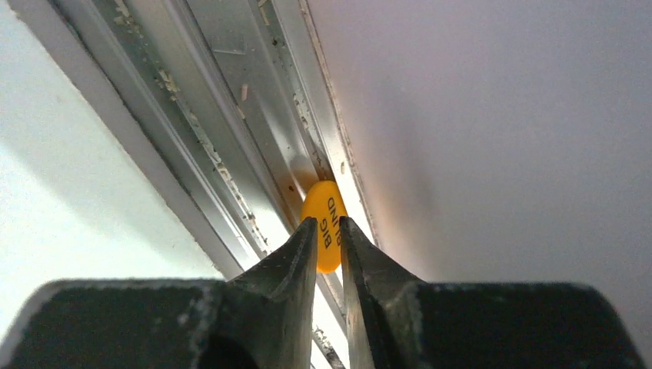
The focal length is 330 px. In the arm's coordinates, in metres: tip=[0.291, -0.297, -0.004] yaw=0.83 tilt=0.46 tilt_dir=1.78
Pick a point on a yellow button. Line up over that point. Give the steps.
Yellow button: at (324, 207)
Spot straight below the gripper: (318, 204)
Offset right in the image ≈ 0.003 m
Offset up in the image ≈ -0.002 m
Image right, in the arm's axes = (cos(yaw), sin(yaw)) = (cos(0.83), sin(0.83)) = (0.675, 0.738)
Image up, in the arm's axes = (-sin(yaw), cos(yaw)) = (-0.738, 0.675)
Move = offset right * image right + offset up * image up = 0.003 * (0.675, 0.738) + (-0.002) * (-0.738, 0.675) = (0.004, 0.001) m
Goal = tip + move = (0.291, -0.297) + (0.004, 0.001) = (0.295, -0.296) m
Distance to move = sqrt(0.004^2 + 0.001^2) = 0.004 m
Lined up to begin with (within 0.02 m)? 0.004 < 0.02, so yes
